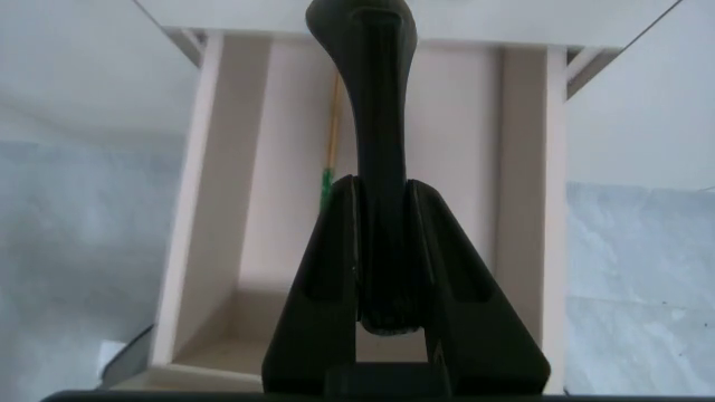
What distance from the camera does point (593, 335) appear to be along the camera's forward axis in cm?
81.3

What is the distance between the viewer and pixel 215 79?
37.2 cm

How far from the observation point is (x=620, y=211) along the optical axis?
0.833 metres

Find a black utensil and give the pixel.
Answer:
(374,106)

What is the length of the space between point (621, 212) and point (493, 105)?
22.76 inches

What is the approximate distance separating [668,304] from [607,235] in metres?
0.195

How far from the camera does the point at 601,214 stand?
0.837 m

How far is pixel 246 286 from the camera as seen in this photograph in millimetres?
474

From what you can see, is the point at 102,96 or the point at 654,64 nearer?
the point at 654,64

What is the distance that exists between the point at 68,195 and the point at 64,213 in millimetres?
49

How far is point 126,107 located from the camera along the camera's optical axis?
0.568 m

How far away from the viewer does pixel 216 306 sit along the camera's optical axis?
41.5 centimetres

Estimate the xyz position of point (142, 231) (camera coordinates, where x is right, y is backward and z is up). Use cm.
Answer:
(-55.4, -95.1, -8.7)

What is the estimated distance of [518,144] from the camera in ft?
1.330

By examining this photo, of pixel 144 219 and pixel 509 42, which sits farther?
pixel 144 219

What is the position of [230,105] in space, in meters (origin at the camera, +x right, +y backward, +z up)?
(-0.139, -0.411, 0.105)

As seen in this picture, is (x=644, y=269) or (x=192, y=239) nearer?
(x=192, y=239)

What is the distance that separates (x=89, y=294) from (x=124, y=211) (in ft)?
0.747
